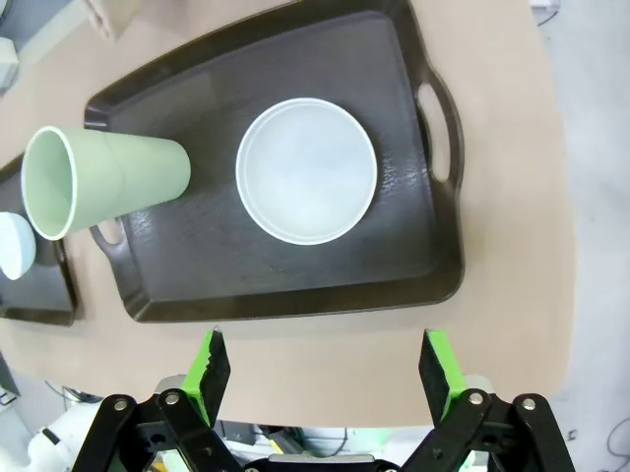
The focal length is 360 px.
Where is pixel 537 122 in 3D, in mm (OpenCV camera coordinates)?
(193, -107, 264)

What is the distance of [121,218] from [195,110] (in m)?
0.170

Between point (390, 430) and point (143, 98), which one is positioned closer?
point (143, 98)

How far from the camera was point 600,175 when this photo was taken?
92.4 cm

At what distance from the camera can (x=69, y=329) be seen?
1.635 ft

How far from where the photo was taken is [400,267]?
0.324 metres

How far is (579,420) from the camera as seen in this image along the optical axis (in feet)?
3.560

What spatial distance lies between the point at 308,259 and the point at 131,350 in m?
0.319

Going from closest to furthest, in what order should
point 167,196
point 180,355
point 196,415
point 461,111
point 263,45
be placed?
point 196,415 < point 461,111 < point 263,45 < point 167,196 < point 180,355

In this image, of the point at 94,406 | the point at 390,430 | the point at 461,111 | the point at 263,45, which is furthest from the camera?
the point at 94,406

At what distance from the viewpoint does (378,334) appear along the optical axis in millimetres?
348

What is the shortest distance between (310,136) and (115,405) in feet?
0.850

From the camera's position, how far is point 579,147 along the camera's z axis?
92.7 centimetres

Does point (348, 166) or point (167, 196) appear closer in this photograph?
point (348, 166)

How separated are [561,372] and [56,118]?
733 mm

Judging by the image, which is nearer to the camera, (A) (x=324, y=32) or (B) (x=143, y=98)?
(A) (x=324, y=32)

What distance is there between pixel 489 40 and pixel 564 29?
103.7 centimetres

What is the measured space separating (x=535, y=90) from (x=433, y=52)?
98 mm

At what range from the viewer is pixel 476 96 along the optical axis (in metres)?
0.274

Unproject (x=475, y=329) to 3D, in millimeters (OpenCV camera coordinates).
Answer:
(152, 85, 320)

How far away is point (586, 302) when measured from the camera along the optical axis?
3.323 feet

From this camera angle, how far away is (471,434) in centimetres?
8.1

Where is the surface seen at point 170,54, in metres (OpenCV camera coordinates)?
(-0.154, -0.195, 0.311)
